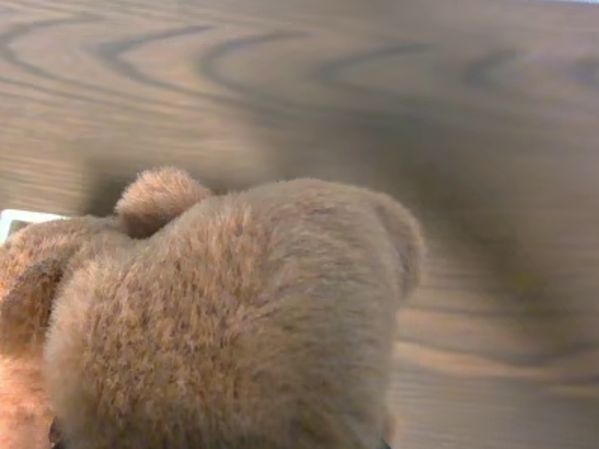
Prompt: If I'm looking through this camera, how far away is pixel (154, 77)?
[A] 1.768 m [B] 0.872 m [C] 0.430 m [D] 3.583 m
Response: C

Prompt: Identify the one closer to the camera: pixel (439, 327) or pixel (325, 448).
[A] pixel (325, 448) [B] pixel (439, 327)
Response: A

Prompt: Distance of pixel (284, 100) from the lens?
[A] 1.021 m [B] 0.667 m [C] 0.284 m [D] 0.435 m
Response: D

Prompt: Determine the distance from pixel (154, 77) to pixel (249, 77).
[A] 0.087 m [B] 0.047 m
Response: A

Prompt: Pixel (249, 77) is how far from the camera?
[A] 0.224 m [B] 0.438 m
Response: B

